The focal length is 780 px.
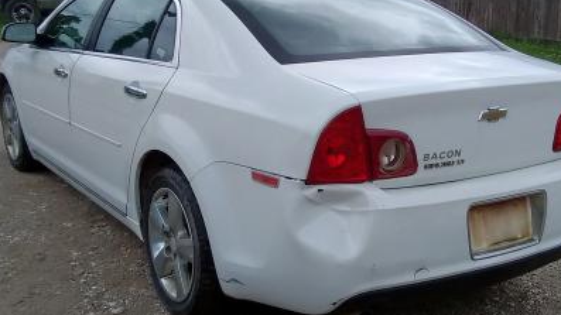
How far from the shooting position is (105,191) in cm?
414

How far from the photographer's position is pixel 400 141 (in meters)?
2.74

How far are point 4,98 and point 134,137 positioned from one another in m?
2.75

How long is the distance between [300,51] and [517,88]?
0.87 metres

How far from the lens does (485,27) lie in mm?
15838

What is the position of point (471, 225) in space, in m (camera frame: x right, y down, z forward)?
(0.70, 0.25, 2.84)

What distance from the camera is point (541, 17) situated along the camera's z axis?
14601 mm

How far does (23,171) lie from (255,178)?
3.51 m

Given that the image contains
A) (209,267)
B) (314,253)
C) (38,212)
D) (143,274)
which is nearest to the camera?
(314,253)

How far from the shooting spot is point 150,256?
145 inches

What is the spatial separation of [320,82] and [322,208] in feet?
1.51

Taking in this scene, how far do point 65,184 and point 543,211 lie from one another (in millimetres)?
3581

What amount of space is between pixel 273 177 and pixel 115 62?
1.57 meters

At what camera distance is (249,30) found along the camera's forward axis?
10.6 ft

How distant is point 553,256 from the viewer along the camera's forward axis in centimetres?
309

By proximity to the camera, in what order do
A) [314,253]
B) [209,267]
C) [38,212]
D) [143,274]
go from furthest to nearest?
[38,212] > [143,274] > [209,267] > [314,253]

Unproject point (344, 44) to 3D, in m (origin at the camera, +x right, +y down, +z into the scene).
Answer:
(0.27, -0.48, 3.30)

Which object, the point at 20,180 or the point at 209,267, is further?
the point at 20,180

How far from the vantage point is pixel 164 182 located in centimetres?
341

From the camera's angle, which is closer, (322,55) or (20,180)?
(322,55)

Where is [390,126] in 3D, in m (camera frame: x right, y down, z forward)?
(0.39, -0.11, 2.71)

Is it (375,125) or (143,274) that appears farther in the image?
(143,274)

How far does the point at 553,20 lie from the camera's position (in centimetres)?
1438
